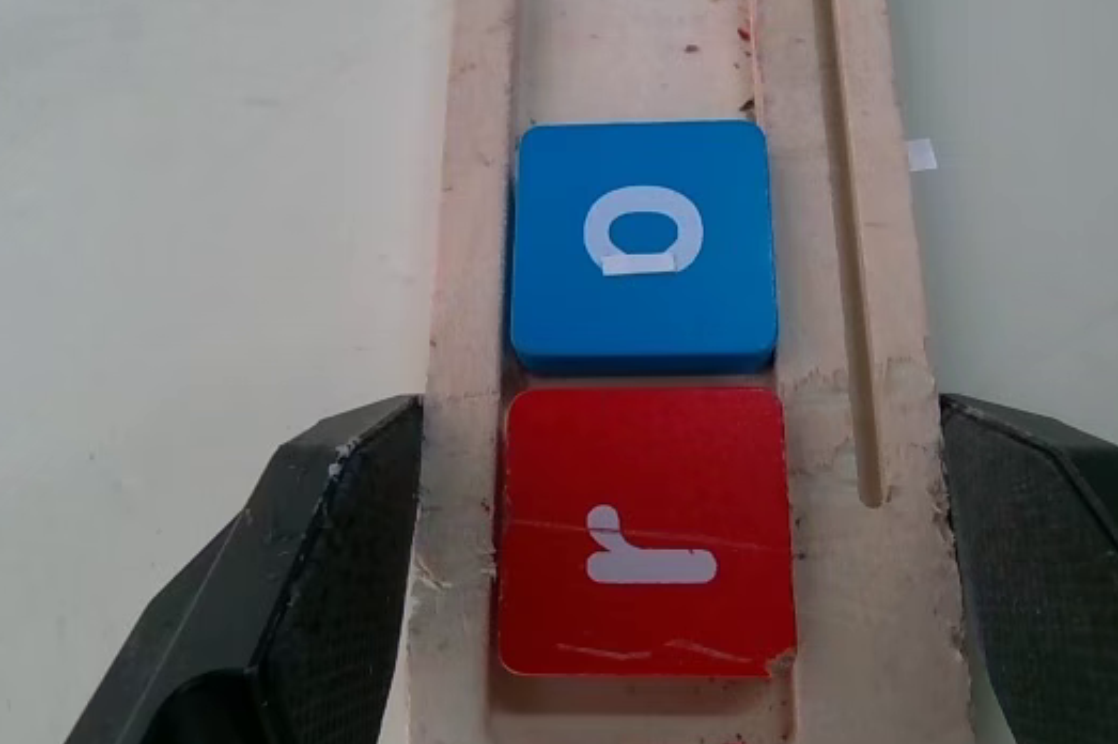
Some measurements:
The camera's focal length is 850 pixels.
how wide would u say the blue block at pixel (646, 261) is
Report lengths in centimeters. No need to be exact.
I'd estimate 3 cm.
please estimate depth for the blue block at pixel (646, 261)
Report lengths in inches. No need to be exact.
Maybe 4 in.
